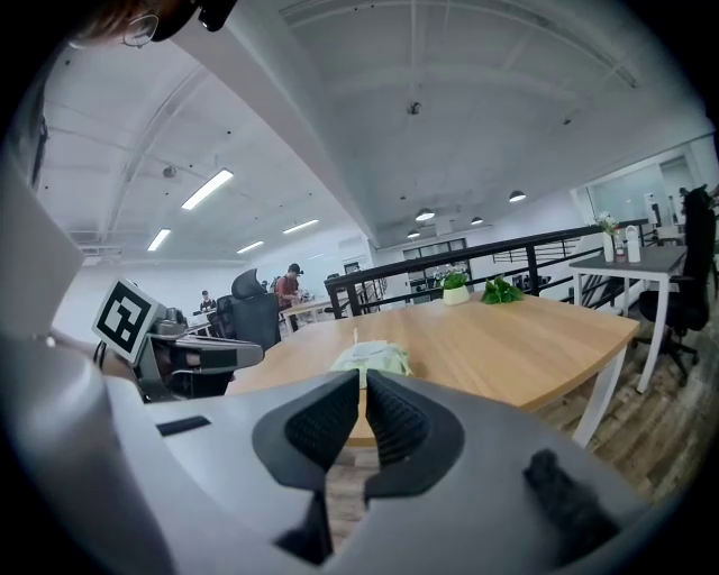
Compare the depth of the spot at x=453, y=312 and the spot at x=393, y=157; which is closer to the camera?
the spot at x=453, y=312

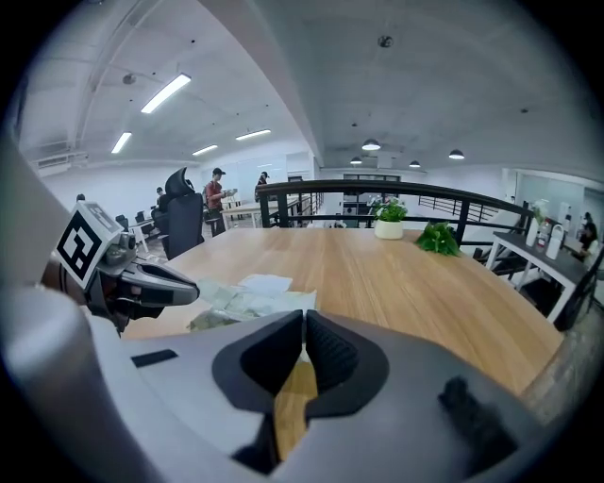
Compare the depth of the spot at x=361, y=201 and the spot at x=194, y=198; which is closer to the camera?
the spot at x=194, y=198

